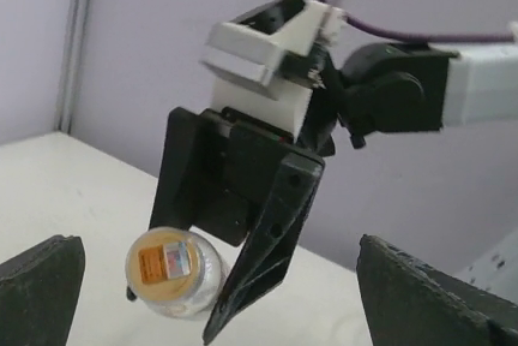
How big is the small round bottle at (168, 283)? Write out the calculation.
True span: about 4.5 cm
Edges: (155, 312), (192, 232)
Apparent span = sqrt((192 - 155)^2 + (312 - 232)^2) = 88 px
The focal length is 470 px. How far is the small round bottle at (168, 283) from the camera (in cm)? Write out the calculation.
Depth = focal length * true span / apparent span = 470 * 4.5 / 88 = 24.0 cm
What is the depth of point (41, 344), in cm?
11.7
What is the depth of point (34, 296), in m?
0.112
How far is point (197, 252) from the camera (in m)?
0.238
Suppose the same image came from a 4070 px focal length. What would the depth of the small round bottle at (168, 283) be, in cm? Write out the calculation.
Depth = focal length * true span / apparent span = 4070 * 4.5 / 88 = 208.1 cm
